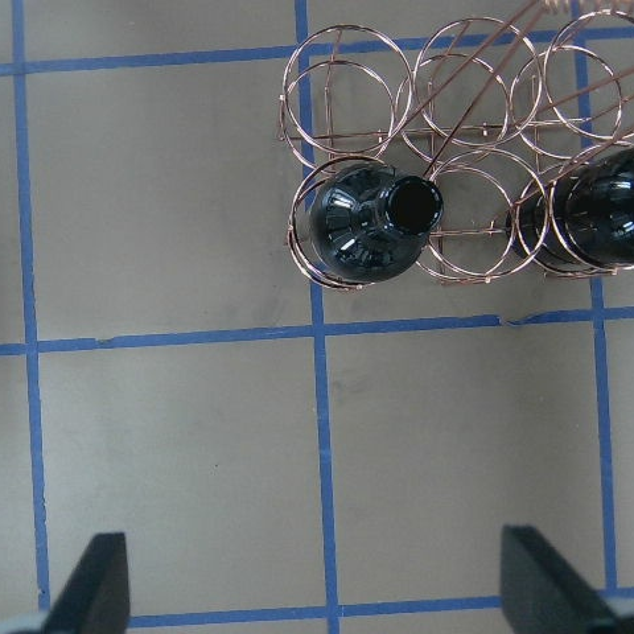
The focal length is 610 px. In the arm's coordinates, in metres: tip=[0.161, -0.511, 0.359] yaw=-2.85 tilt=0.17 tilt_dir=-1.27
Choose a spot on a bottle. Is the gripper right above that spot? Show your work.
Bottle: at (359, 223)
Spot straight below the gripper: (282, 412)
Error right in the image: about 0.041 m
Error up in the image: about 0.118 m
Image right, in the arm's axes = (cos(yaw), sin(yaw)) = (cos(-2.85), sin(-2.85)) = (-0.958, -0.287)
Image up, in the arm's axes = (-sin(yaw), cos(yaw)) = (0.287, -0.958)
Move = error right * image right + error up * image up = 0.041 * (-0.958, -0.287) + 0.118 * (0.287, -0.958) = (-0.005, -0.125) m
Target = tip + move = (0.161, -0.511) + (-0.005, -0.125) = (0.156, -0.636) m
Length of the move = sqrt((-0.005)^2 + (-0.125)^2) = 0.125 m
Lined up (within 0.02 m)? 0.125 >= 0.02, so no
